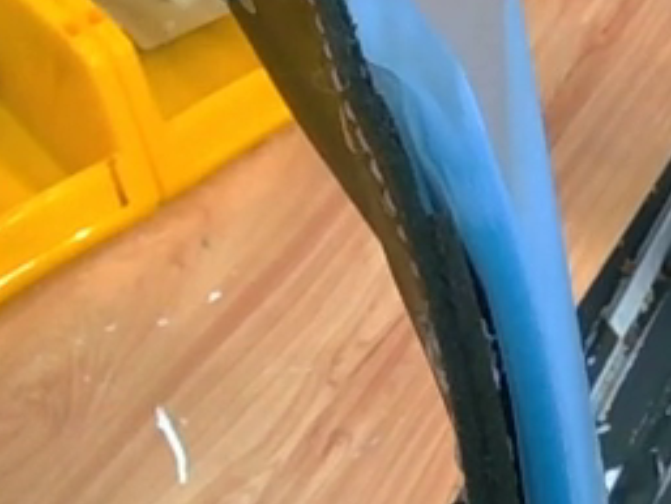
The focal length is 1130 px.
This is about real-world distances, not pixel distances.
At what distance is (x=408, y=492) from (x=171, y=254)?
0.478 ft

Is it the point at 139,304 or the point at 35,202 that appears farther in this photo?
the point at 139,304

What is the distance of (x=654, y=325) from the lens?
57.2 cm

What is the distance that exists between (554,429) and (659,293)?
525 millimetres

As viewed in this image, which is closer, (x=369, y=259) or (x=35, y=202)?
(x=35, y=202)

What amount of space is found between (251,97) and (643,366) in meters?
0.229

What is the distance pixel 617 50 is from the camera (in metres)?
0.662

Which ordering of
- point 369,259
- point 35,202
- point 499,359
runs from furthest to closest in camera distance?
point 369,259
point 35,202
point 499,359

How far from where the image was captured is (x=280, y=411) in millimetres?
491

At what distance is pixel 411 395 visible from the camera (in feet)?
1.680

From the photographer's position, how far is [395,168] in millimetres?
89

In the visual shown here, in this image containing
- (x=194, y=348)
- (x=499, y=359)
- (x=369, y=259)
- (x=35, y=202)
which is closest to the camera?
(x=499, y=359)

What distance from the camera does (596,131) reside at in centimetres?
62.6

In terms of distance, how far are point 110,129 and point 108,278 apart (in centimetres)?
6.7

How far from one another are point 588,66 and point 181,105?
0.237m

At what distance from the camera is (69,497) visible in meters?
0.451

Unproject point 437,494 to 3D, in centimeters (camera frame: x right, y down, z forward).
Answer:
(4.5, 10.7, 49.2)

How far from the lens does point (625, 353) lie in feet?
1.831

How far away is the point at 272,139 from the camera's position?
1.839 feet

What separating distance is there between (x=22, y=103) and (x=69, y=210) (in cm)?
6.7

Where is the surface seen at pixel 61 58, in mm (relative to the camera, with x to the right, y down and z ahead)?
(-101, -71, 468)

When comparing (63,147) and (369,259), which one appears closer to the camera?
(63,147)

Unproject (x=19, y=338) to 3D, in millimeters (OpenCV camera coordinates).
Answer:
(-123, 36, 478)
